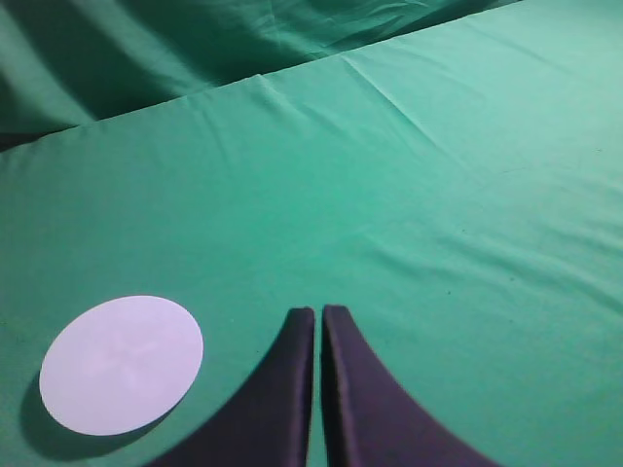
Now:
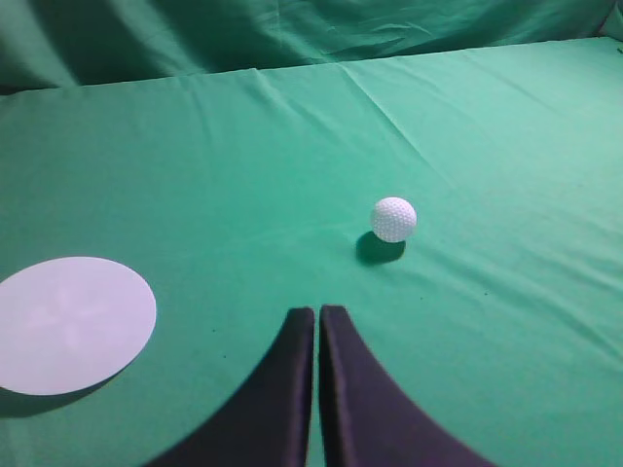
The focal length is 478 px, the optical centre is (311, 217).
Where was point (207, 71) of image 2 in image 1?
[213, 85]
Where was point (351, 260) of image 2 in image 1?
[376, 262]
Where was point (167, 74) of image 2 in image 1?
[176, 95]
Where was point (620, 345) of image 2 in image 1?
out of view
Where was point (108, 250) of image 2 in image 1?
[149, 285]
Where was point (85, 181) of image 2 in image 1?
[117, 219]
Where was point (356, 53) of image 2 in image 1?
[356, 39]
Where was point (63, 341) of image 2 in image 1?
[123, 381]
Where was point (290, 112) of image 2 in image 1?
[299, 116]
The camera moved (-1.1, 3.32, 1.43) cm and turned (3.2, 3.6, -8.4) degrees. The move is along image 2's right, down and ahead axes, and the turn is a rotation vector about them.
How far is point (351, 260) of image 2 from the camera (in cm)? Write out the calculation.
Same point in image 1: (376, 262)
Lens distortion: small
Without the rotation = (376, 262) rotated by (-3.2, -3.6, 8.4) degrees = (337, 296)
Shift in y = 296 − 260 = 36 px
Pixels from centre = 296 − 217 = 79 px
Depth = (focal length × move down − pixels from centre × move ahead) / shift = (478 × 3.32 − 79 × 1.43) / 36 = (1586.96 − 112.97) / 36 = 1473.99 / 36 = 40.9 cm
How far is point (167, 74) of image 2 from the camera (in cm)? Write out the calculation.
Same point in image 1: (176, 95)
Lens distortion: small
Without the rotation = (176, 95) rotated by (-3.2, -3.6, 8.4) degrees = (163, 100)
Shift in y = 100 − 74 = 26 px
Pixels from centre = 100 − 217 = -117 px
Depth = (focal length × move down − pixels from centre × move ahead) / shift = (478 × 3.32 − (-117) × 1.43) / 26 = (1586.96 − (-167.31)) / 26 = 1754.27 / 26 = 67.5 cm
